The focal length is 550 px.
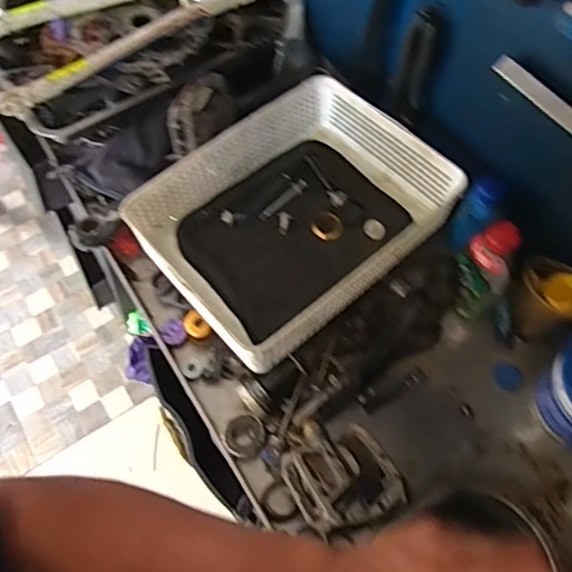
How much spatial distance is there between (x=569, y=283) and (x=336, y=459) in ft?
1.01

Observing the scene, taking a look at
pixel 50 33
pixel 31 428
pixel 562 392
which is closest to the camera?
pixel 562 392

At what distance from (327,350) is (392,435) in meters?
0.12

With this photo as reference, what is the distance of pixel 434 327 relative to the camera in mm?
670

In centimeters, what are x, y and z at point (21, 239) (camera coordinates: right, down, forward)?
(-82.1, -14.6, 169.6)

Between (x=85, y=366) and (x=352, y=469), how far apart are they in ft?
3.73

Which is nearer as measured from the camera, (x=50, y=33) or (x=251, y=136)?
(x=251, y=136)

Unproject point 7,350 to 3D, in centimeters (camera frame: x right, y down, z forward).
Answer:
(-77.0, 17.7, 153.8)

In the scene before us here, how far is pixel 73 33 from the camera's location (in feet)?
2.45

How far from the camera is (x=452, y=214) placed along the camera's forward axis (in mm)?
672

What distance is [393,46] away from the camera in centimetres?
67.4

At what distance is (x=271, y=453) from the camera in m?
0.60

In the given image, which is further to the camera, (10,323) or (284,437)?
(10,323)

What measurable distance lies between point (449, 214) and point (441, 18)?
0.732 ft

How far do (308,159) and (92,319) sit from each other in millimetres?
1065

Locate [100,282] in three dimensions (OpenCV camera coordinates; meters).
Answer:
(-0.451, -0.011, 1.346)

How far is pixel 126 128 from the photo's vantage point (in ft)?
2.38

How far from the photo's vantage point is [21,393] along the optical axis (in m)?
1.50

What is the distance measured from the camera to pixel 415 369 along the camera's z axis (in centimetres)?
66.4

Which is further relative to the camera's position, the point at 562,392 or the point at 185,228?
the point at 185,228

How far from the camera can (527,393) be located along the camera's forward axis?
66.3 cm

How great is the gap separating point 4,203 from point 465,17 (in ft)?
5.17

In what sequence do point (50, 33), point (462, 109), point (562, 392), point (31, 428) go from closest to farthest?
point (562, 392) → point (462, 109) → point (50, 33) → point (31, 428)
